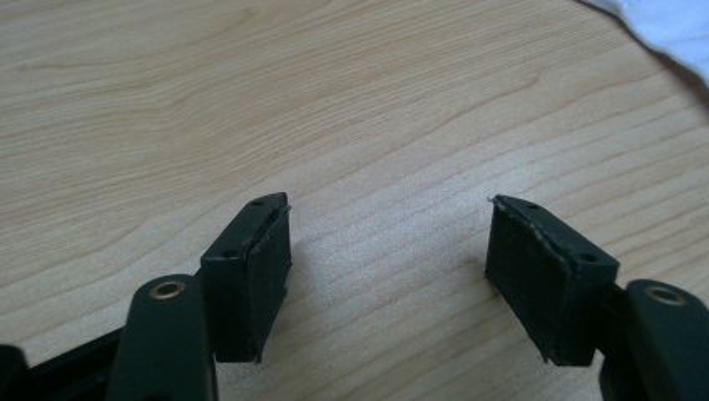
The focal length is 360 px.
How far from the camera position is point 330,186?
0.398 ft

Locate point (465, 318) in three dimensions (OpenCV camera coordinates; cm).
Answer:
(3.1, 3.2, 10.0)

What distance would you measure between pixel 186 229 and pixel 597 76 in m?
0.17

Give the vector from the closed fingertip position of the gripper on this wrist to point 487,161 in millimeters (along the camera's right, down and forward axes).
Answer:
(37, -21, 13)

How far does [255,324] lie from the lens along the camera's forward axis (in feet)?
0.23

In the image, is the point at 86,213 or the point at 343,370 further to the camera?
the point at 86,213

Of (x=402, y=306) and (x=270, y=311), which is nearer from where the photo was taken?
(x=270, y=311)

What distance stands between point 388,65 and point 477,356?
4.47 inches

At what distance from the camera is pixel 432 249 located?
110 millimetres

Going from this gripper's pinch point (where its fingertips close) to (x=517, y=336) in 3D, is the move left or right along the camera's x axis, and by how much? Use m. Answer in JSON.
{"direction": "right", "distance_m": 0.034}

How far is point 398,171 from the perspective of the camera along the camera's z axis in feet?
0.41

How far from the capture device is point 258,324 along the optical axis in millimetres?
71

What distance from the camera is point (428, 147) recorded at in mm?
129

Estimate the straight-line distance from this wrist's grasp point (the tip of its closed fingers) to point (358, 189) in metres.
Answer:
0.02

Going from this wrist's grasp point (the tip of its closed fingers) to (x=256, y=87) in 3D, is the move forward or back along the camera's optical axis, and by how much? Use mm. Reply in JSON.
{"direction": "forward", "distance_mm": 31}

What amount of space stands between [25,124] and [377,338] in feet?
0.49

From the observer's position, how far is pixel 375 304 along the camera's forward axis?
0.334 ft

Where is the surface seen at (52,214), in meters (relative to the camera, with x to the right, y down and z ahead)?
(-0.097, 0.004, 0.116)

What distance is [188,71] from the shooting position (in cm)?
14.9

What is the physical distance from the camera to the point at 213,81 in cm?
14.6

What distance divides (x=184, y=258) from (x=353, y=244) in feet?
0.17

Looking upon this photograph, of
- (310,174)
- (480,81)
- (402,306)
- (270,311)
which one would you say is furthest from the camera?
(480,81)

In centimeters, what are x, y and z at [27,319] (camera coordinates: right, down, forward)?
(-9.0, 3.3, 9.9)

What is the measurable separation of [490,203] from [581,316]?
0.06 metres

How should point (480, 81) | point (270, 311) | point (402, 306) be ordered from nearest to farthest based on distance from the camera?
1. point (270, 311)
2. point (402, 306)
3. point (480, 81)

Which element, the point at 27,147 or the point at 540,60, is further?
the point at 540,60

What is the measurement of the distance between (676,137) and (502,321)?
0.331ft
